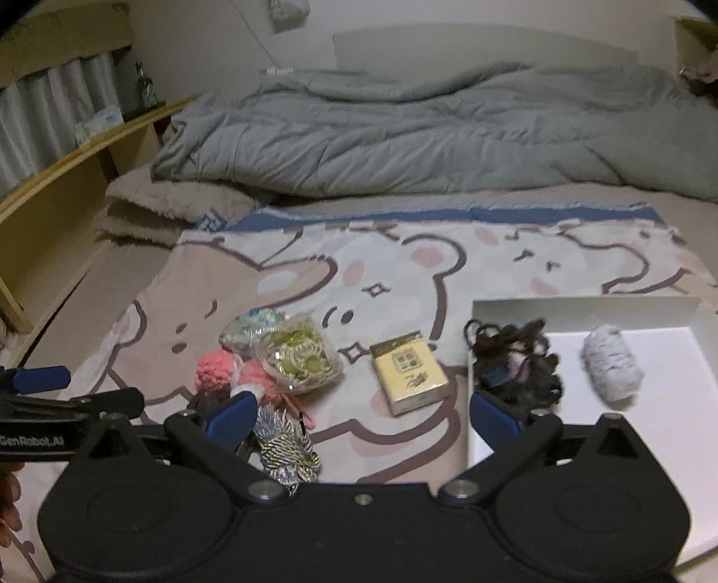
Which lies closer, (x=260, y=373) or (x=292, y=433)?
(x=292, y=433)

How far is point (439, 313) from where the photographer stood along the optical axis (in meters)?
0.381

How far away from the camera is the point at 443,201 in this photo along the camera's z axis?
615 millimetres

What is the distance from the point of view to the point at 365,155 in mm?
656

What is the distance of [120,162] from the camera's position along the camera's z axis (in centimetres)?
88.5

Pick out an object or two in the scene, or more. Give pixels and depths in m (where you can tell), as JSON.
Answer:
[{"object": "yellow box", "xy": [409, 377], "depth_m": 0.293}, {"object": "grey yarn ball", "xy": [613, 368], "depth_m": 0.236}, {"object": "grey duvet", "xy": [426, 129], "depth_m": 0.677}, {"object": "white box", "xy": [673, 359]}]

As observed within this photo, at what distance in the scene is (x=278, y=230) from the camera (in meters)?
0.570

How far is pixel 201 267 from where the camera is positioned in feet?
1.739

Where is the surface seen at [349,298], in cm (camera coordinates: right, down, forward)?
(-2.2, -1.4, 42.3)

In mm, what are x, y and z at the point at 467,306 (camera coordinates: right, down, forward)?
(119, -4, 383)

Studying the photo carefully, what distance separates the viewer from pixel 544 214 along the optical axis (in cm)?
51.4

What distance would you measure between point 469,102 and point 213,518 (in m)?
0.983

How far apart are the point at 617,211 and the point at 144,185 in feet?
3.364

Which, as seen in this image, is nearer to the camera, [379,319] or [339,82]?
[379,319]

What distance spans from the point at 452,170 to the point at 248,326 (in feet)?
1.718

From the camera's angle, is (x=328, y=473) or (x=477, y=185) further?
(x=477, y=185)

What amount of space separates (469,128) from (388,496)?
0.783 m

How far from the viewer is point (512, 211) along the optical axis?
0.535 m
